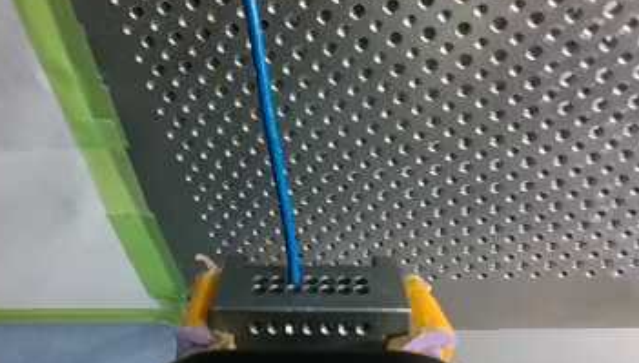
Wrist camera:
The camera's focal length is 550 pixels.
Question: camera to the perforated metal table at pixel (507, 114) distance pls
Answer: roughly 0.362 m

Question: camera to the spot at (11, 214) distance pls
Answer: roughly 0.499 m

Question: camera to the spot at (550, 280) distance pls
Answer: roughly 0.443 m

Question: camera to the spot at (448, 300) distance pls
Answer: roughly 0.474 m

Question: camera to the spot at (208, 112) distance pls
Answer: roughly 0.392 m

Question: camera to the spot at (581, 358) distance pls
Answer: roughly 0.500 m

